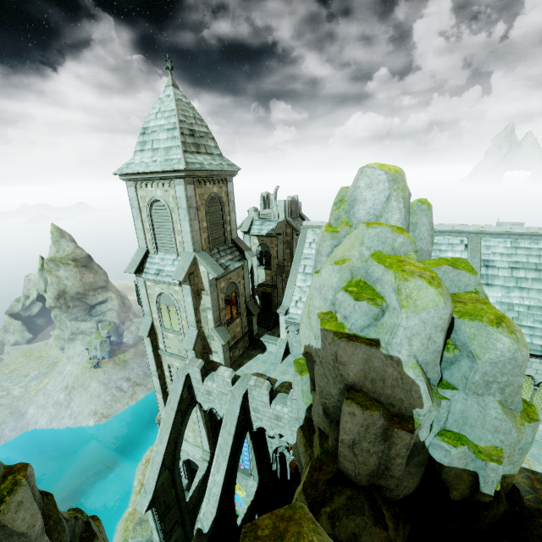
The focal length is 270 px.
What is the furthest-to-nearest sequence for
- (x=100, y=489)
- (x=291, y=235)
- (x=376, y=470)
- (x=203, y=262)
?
(x=100, y=489) > (x=291, y=235) > (x=203, y=262) > (x=376, y=470)

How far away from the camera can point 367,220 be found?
11.6 m

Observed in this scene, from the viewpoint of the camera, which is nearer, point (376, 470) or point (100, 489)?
point (376, 470)

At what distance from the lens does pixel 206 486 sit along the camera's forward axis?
20.8 meters

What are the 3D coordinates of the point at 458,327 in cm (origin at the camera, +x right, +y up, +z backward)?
(586, -176, -847)

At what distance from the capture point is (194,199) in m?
16.3

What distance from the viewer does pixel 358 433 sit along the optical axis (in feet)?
25.7

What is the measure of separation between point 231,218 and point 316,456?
1521 cm

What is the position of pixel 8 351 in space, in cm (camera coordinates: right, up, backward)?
(-6531, -1988, -6731)

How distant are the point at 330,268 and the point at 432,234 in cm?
477

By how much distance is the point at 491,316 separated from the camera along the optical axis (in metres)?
8.15

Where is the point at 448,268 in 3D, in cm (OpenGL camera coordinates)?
(612, 7, -935)

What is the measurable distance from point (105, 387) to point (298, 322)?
53.0 m

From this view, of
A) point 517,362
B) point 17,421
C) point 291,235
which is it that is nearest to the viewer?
point 517,362

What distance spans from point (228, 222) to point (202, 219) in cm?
279

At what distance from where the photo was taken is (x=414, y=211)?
1113 cm

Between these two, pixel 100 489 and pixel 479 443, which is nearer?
pixel 479 443

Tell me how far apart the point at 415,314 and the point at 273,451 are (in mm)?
15307

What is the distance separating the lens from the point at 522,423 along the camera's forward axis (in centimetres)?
881

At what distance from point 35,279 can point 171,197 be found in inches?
2751

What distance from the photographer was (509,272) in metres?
16.9

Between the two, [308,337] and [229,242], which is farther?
[229,242]

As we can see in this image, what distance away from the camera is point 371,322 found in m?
8.32
